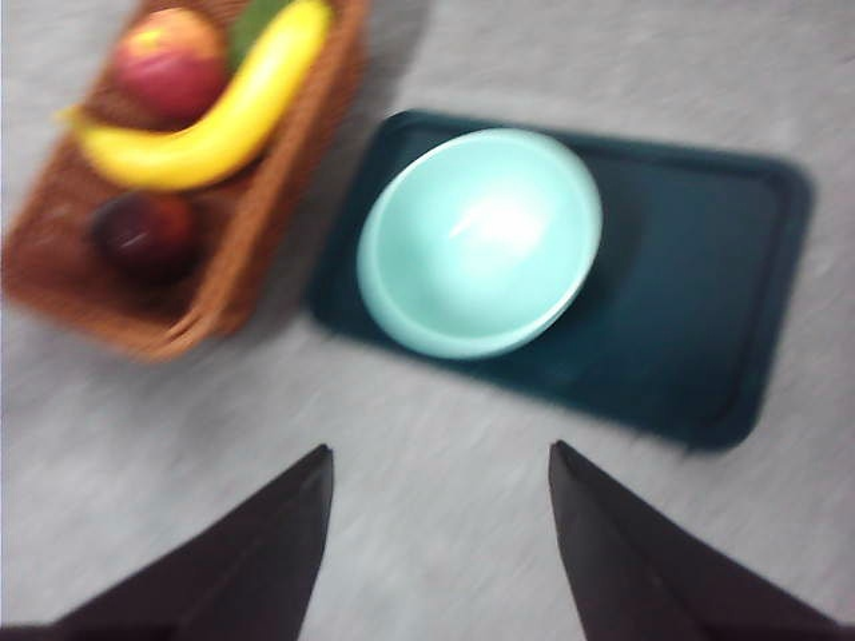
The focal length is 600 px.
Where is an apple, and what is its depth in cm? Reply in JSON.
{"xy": [170, 60], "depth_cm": 40.6}
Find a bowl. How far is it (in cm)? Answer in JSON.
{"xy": [481, 241], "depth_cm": 35.9}
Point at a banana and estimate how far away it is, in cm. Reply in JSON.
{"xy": [219, 112], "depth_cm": 40.0}
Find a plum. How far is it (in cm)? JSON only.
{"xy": [147, 233], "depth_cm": 37.4}
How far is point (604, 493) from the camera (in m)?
0.098
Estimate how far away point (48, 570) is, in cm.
38.4
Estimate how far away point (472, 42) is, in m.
0.426
